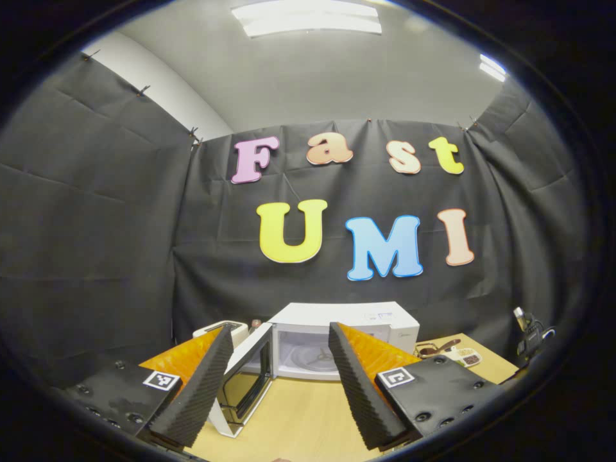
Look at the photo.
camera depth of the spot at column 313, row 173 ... 104 centimeters.
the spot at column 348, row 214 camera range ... 95 centimeters.
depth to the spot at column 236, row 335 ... 63 centimeters.
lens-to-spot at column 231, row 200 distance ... 106 centimeters.
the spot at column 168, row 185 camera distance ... 96 centimeters.
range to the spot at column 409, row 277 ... 84 centimeters.
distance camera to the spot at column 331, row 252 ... 92 centimeters.
